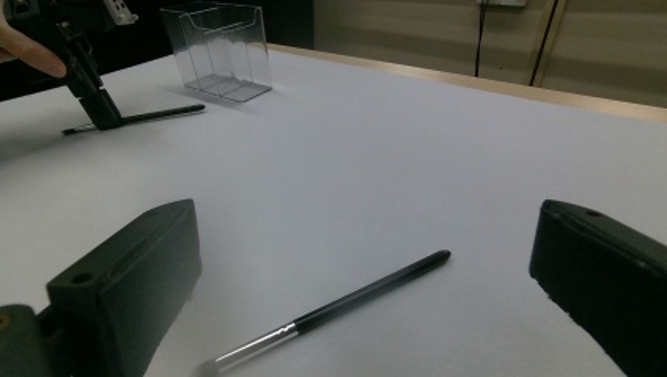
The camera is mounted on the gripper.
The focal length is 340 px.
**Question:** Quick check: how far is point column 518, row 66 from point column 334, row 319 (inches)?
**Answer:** 58.8

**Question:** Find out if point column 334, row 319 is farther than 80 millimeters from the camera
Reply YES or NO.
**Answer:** YES

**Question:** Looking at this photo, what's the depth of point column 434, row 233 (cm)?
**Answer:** 23.1

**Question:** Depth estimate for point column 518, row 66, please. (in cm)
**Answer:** 135.7

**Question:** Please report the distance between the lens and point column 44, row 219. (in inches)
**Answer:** 10.4

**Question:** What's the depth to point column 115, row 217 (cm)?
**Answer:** 26.2

